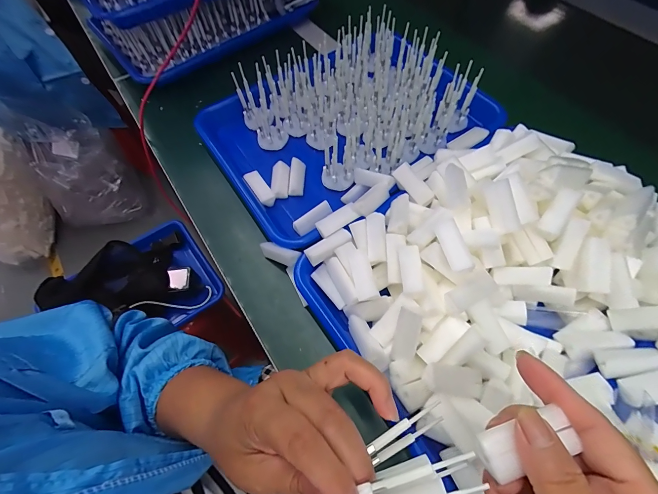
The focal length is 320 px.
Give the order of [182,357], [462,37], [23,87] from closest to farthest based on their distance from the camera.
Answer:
1. [182,357]
2. [23,87]
3. [462,37]

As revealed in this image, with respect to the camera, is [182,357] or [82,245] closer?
[182,357]

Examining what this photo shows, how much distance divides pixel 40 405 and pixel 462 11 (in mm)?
1551

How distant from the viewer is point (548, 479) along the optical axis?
133 millimetres

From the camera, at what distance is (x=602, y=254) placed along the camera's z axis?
26.3cm

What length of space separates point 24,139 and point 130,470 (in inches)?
45.17

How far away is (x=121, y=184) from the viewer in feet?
3.633

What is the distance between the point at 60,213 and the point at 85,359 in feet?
3.712

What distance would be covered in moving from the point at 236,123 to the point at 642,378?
1.580 feet

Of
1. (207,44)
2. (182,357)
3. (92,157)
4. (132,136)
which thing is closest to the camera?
(182,357)

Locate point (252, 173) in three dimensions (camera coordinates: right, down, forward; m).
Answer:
(-0.089, -0.086, 0.377)

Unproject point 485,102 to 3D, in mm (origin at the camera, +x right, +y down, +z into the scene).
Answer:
(193, -178, 395)

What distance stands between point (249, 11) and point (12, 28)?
0.691 meters

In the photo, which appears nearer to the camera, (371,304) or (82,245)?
(371,304)

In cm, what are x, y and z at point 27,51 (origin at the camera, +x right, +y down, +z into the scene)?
(-75.9, -49.4, 81.1)

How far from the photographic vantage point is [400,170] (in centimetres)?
33.2

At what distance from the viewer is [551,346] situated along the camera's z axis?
0.914 feet

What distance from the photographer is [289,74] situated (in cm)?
40.9

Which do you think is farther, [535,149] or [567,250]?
[535,149]

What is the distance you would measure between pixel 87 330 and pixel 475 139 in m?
0.444

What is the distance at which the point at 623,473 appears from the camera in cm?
13.9

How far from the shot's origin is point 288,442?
0.158 meters

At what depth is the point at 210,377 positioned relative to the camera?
10.69 inches
